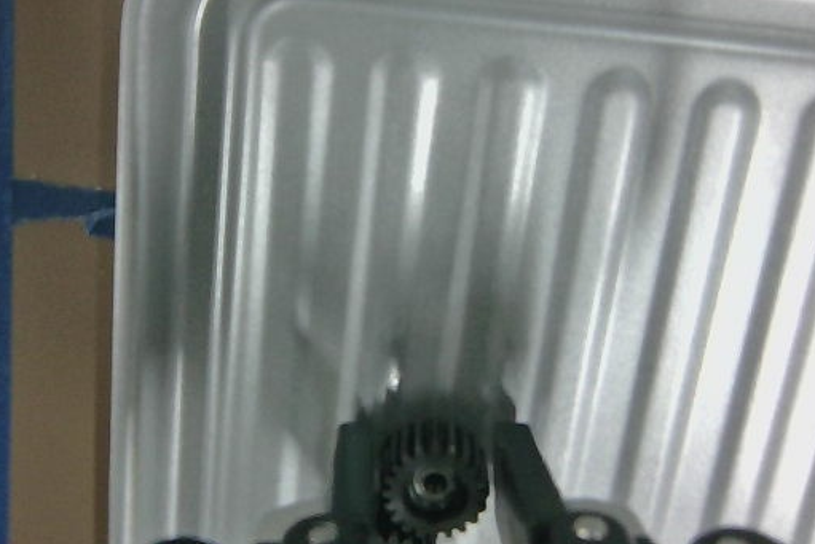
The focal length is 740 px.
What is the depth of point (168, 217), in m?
0.147
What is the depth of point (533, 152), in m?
0.144
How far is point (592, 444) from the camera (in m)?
0.157
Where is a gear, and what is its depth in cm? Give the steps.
Position in the image: (433, 458)
Edge pixels: (436, 420), (436, 533)
Size in the image = 533 − 420 = 113 px
Physical size ≈ 2.1 cm
Depth = focal length × physical size ÷ size in the image = 740 × 2.1 ÷ 113 = 13.8 cm
